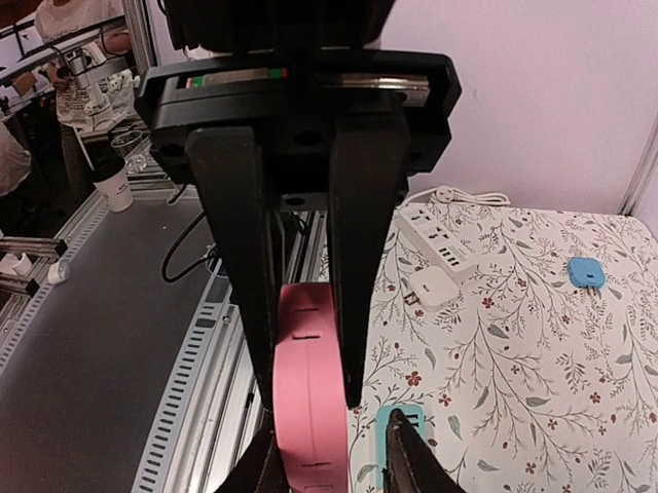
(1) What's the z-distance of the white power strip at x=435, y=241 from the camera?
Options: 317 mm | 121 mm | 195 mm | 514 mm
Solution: 514 mm
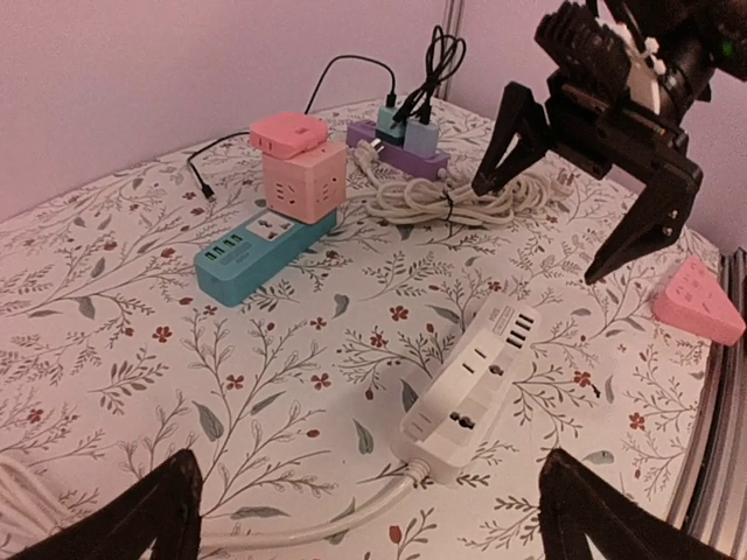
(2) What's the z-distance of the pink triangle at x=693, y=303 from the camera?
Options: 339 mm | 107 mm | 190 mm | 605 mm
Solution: 339 mm
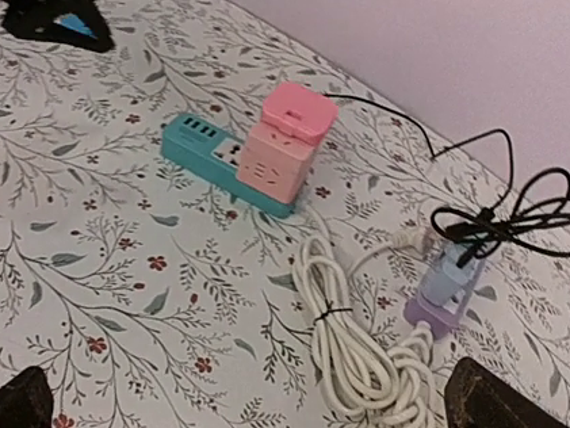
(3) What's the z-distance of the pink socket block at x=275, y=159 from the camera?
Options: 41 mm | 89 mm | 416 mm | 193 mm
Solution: 416 mm
